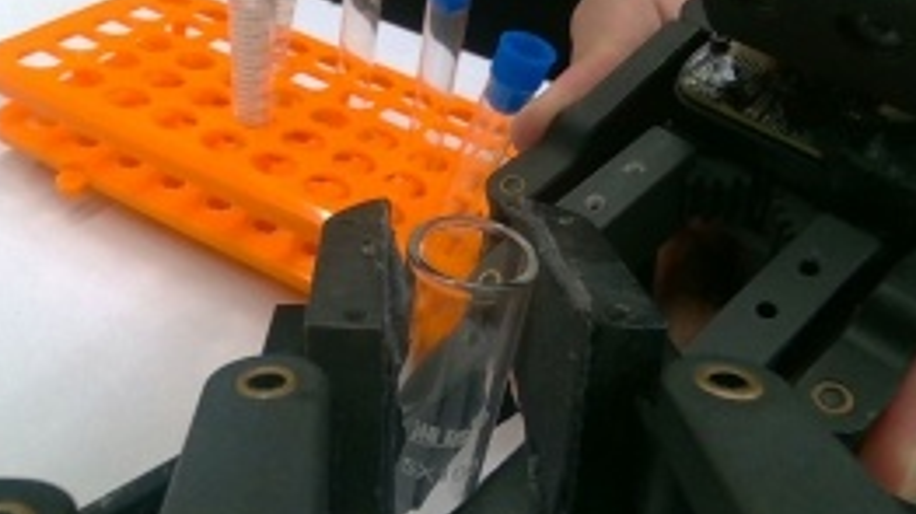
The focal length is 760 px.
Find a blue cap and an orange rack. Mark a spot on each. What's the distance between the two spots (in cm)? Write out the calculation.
Blue cap: at (526, 54), depth ≈ 21.5 cm
Orange rack: at (110, 78), depth ≈ 30.5 cm
Offset across the image ≈ 15.0 cm
Depth offset = 30.5 - 21.5 = 9.0 cm
Straight-line distance = sqrt(offset across the image^2 + depth offset^2) = sqrt(15.0^2 + 9.0^2) = 17.5 cm
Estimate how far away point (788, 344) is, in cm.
11.1
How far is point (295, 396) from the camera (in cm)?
7.0
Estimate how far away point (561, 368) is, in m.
0.082
